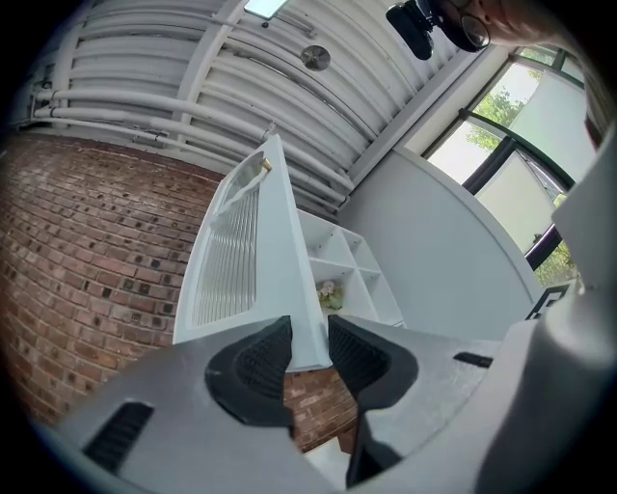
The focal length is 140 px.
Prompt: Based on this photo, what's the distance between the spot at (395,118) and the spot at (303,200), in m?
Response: Roughly 1.458 m in a straight line.

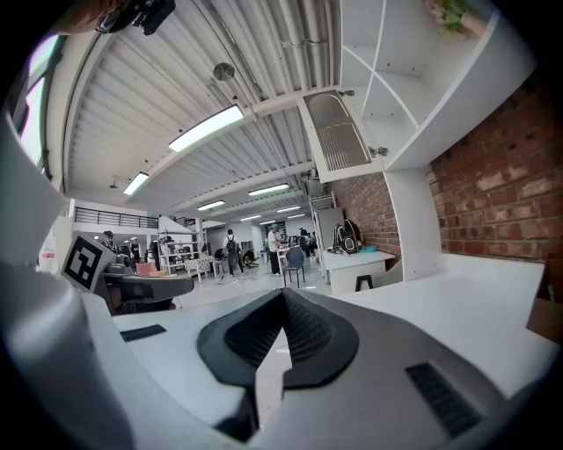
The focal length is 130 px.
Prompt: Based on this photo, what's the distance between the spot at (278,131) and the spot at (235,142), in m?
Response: Roughly 0.821 m in a straight line.

